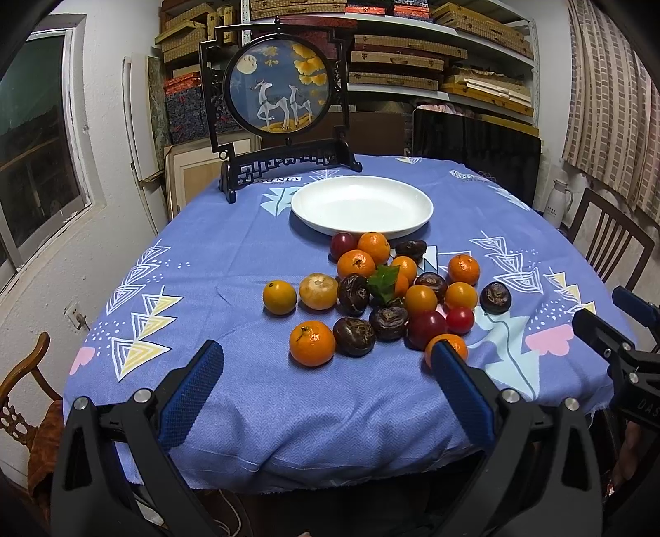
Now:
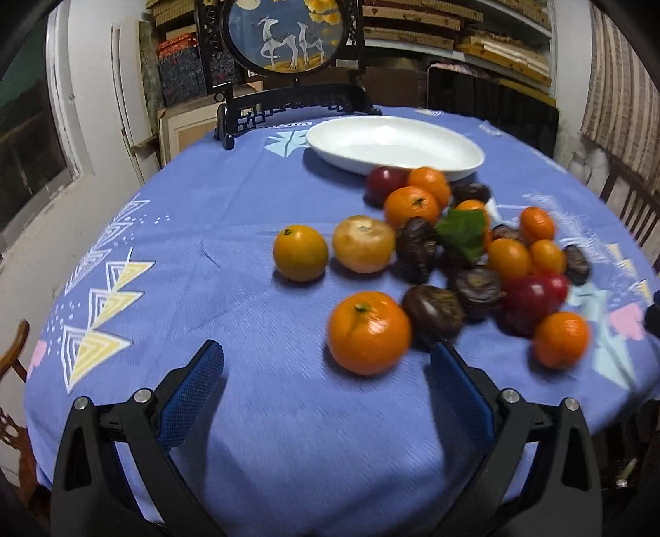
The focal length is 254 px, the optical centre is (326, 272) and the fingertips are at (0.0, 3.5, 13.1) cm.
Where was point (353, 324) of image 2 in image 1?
[299, 336]
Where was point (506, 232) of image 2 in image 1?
[430, 278]
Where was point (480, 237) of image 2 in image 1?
[392, 287]
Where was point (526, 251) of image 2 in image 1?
[435, 293]
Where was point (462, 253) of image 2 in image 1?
[381, 297]
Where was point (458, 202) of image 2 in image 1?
[395, 257]
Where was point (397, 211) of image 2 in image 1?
[343, 269]
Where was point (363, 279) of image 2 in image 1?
[318, 313]
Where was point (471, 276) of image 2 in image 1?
[386, 311]
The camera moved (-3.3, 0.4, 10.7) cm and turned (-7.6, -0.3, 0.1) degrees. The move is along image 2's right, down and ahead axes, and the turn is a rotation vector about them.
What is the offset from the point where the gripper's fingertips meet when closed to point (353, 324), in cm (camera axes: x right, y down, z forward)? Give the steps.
Match in image 1: (299, 336)
Lens distortion: small
Without the rotation = (299, 336) rotated by (7.6, 0.3, -0.1) degrees = (301, 301)
Parallax in x = 301 - 353 = -52 px
Pixels from centre = 301 - 326 = -25 px
Depth = (focal length · move right - pixels from centre · move ahead) / parallax = (254 · (-3.3) - (-25) · 10.7) / (-52) = (-838.2 - (-267.5)) / (-52) = -570.7 / (-52) = 11.0 cm
Right of the camera = (x - centre x) · depth / focal length = (353 - 326) · 11.0 / 254 = 1.2 cm
Down from the camera = (y - centre y) · depth / focal length = (324 - 272) · 11.0 / 254 = 2.3 cm
From the fingertips = (right, down, depth) - fingertips = (1.2, 2.3, 11.0) - (0.0, 3.5, 13.1) = (1.2, -1.2, -2.1) cm
Is that point where the fingertips would close? maybe
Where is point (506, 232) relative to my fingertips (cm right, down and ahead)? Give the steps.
Match in image 1: (430, 278)
Lens distortion: too large to triangulate
Depth ≈ 17.9 cm
Right of the camera ≈ 15.6 cm
Down from the camera ≈ -3.4 cm
From the fingertips = (right, down, depth) - fingertips = (15.6, -3.4, 17.9) - (0.0, 3.5, 13.1) = (15.6, -6.9, 4.8) cm
Is that point where the fingertips would close? no
